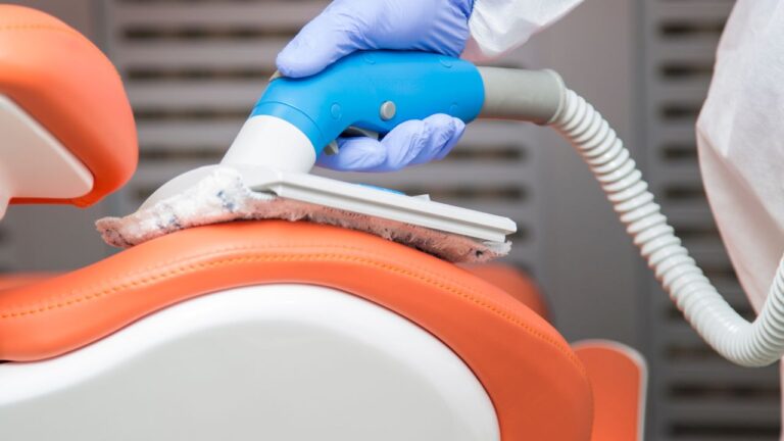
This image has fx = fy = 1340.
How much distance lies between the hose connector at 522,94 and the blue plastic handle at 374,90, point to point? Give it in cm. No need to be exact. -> approx. 15 cm
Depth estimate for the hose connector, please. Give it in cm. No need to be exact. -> approx. 101 cm
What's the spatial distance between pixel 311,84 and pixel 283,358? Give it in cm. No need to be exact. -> approx. 20 cm
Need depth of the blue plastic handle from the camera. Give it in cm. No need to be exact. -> approx. 90 cm
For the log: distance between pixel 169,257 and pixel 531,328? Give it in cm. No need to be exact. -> approx. 22 cm
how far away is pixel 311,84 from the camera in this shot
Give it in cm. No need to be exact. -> approx. 88 cm
